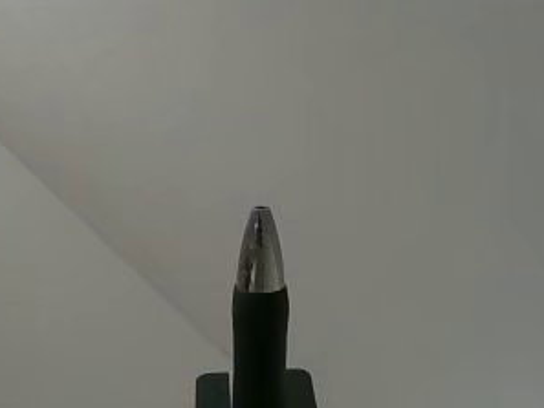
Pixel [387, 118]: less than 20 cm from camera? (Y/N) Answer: N
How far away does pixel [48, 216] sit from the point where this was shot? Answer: 83.2 cm
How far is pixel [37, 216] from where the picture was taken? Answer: 82.8 cm
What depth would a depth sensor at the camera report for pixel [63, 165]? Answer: 72.2 cm
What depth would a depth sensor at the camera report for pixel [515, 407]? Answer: 47.5 cm
